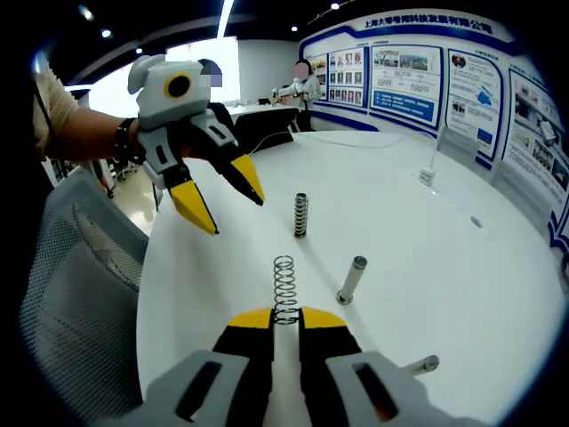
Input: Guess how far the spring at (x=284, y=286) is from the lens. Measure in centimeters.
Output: approx. 18.0 centimeters
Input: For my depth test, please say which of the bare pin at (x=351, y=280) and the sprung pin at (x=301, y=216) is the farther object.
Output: the sprung pin
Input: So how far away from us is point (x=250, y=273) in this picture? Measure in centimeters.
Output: approx. 19.3 centimeters
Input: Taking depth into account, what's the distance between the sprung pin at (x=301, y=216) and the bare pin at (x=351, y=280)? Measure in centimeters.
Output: approx. 9.8 centimeters
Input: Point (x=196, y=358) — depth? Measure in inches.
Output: approx. 1.9 inches
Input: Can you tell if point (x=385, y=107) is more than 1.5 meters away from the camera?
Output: yes
